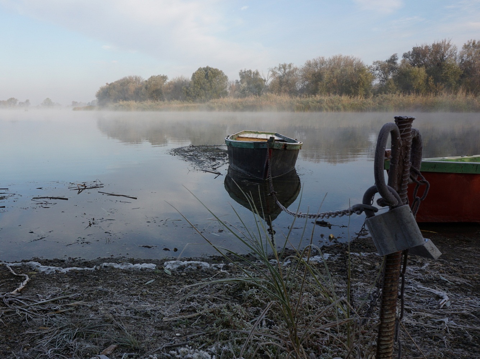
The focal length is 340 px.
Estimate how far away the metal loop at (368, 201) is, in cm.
140.6
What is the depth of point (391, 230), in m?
1.297
